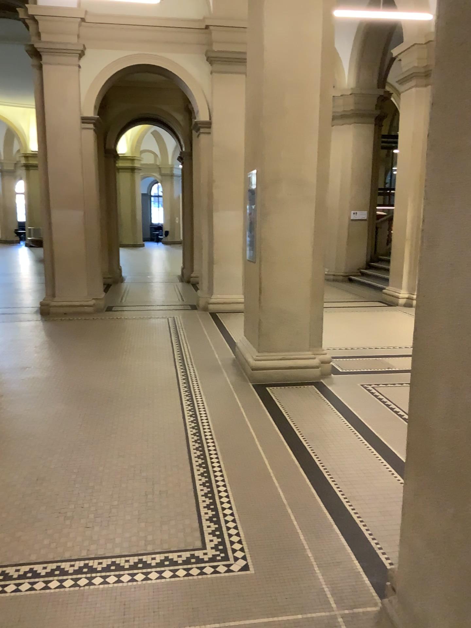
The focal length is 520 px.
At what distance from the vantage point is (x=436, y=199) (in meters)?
1.55

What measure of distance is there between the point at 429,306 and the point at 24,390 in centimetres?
409

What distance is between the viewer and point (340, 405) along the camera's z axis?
4531 millimetres

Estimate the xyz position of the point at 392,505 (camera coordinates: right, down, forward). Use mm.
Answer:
(887, 1113, 2926)

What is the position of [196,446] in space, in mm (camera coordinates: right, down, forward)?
(-270, 986, 3686)

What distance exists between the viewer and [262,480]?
10.6 ft

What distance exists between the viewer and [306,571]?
7.85 feet

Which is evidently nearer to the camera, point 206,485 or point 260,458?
point 206,485

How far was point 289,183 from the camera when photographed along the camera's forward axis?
16.2 feet

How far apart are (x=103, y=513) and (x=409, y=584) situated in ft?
5.64

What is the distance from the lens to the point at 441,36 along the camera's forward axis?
151 centimetres

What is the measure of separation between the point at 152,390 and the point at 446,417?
3.54 m

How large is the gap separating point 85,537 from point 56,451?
107cm

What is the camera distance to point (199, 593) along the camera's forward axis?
89.0 inches

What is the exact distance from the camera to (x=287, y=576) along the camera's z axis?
2.36 metres

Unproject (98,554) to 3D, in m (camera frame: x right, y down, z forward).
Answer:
(-0.65, 1.19, 2.50)

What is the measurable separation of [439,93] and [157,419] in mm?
3266

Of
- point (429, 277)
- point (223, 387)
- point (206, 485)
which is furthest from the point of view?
point (223, 387)

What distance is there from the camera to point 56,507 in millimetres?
2887

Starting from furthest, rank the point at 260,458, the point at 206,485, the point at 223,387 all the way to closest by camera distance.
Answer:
the point at 223,387, the point at 260,458, the point at 206,485

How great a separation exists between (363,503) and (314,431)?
3.38 ft
